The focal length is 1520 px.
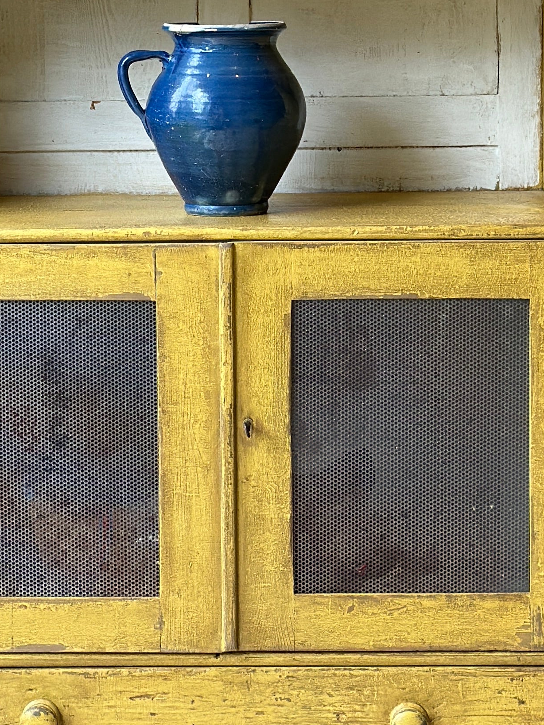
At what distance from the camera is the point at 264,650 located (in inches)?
74.2

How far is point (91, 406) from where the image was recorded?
1.84 m

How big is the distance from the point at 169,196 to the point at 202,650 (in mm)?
613

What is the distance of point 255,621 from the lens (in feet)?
6.16

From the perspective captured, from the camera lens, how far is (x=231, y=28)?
1.84 meters

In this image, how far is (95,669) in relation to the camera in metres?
1.89

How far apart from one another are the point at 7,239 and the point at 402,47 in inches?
26.3

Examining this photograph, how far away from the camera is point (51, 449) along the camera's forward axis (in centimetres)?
184

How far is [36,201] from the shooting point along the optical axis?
6.75 ft

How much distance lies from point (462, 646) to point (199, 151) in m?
0.67

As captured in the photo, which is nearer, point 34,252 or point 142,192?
point 34,252

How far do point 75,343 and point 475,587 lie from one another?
560 millimetres

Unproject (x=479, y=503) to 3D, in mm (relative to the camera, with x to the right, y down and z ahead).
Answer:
(246, 165, 1863)

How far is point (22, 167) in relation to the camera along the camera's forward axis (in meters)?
2.14

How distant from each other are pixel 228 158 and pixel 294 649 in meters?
0.60

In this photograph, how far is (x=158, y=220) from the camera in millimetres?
1852

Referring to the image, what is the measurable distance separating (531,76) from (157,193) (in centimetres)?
55

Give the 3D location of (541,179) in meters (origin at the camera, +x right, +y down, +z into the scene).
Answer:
(0.38, -0.26, 2.12)

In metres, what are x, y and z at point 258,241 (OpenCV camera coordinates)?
(-0.02, -0.14, 1.80)
